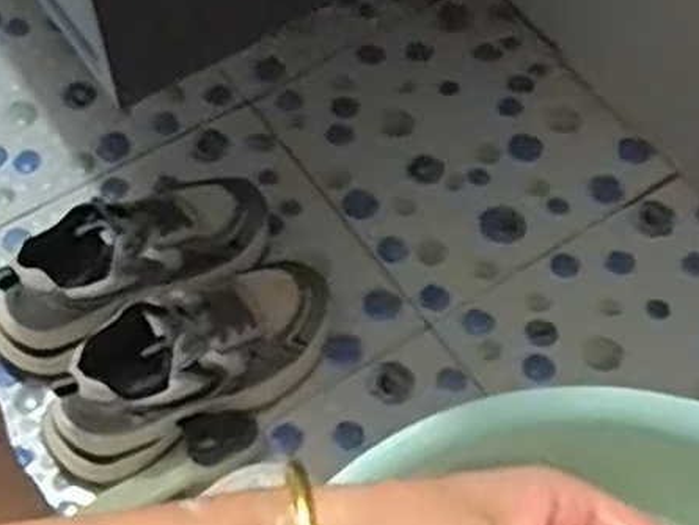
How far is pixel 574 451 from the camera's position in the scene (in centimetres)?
58.9

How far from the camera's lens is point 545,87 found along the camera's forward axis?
1.058 metres

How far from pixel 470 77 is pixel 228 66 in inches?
9.50

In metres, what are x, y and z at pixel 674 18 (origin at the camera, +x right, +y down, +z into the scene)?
(0.324, -0.243, 1.070)

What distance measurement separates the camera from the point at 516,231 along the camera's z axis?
96.9cm

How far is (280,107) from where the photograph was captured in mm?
1021

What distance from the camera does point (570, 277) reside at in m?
0.951

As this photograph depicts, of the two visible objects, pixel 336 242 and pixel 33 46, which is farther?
pixel 33 46

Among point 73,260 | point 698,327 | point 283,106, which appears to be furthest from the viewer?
point 283,106

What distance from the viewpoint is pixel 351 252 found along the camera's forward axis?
95.2 cm

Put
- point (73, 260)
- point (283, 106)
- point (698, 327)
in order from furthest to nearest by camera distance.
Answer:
point (283, 106) → point (698, 327) → point (73, 260)

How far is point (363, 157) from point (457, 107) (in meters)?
0.111

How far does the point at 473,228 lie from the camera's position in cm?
97.0

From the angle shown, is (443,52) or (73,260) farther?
(443,52)

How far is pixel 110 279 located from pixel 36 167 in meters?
0.220

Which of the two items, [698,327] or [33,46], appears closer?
[698,327]

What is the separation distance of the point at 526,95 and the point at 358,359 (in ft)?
1.090

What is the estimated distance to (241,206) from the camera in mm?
923

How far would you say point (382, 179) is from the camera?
0.990m

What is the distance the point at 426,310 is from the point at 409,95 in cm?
23.7

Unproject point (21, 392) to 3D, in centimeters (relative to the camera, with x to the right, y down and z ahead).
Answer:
(-27.3, 10.8, 87.0)

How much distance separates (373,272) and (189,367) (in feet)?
0.725

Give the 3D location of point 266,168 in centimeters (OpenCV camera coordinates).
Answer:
(-7.8, -8.8, 99.4)
